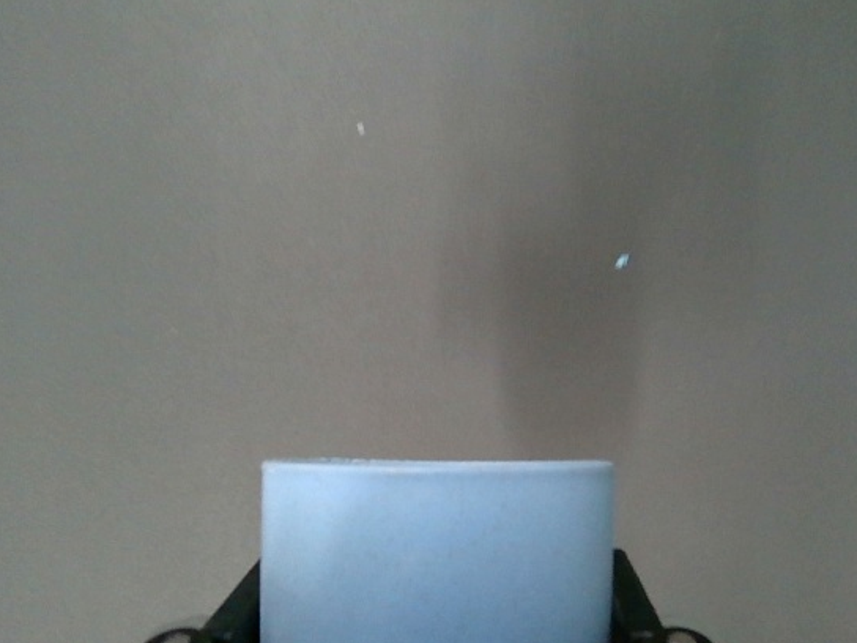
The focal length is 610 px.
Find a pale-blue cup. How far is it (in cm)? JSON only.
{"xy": [435, 594], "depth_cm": 9.7}
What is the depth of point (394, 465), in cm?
10.1
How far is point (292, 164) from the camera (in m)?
0.316
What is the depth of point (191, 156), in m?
0.313
